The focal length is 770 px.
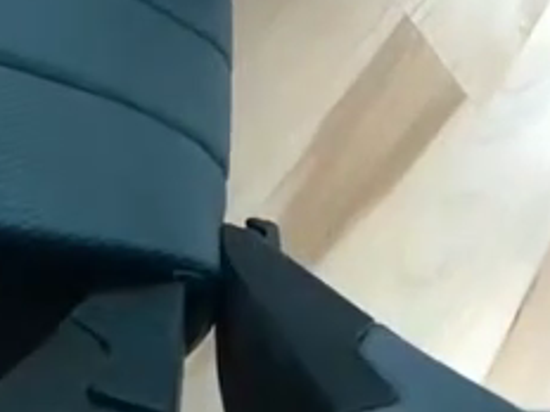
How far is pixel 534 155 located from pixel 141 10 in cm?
18.9

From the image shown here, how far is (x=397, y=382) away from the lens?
6.8cm

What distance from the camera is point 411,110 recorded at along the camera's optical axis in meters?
0.232

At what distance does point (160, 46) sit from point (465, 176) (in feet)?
0.509

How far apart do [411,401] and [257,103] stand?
138mm

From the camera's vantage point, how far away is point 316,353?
0.236ft

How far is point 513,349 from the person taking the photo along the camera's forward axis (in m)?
0.250

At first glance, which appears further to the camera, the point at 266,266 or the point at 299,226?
the point at 299,226

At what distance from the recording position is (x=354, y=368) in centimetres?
7.0

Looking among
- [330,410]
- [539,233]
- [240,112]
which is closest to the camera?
[330,410]

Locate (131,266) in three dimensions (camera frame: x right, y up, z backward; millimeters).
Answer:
(-16, -7, -87)

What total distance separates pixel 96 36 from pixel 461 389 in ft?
0.205

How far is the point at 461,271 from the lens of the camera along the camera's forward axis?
0.782ft

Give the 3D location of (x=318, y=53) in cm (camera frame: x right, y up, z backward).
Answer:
(1.1, 4.2, -21.1)

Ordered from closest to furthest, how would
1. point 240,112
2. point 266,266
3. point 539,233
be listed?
point 266,266
point 240,112
point 539,233

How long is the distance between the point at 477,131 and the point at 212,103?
6.08 inches

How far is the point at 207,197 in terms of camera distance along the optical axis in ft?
0.336

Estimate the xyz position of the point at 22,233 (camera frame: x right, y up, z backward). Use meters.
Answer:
(-0.028, -0.003, -0.081)

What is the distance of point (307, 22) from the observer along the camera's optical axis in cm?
20.9

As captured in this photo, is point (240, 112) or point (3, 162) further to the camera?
point (240, 112)

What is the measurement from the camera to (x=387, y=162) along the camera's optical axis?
223mm

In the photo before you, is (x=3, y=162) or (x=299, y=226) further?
(x=299, y=226)
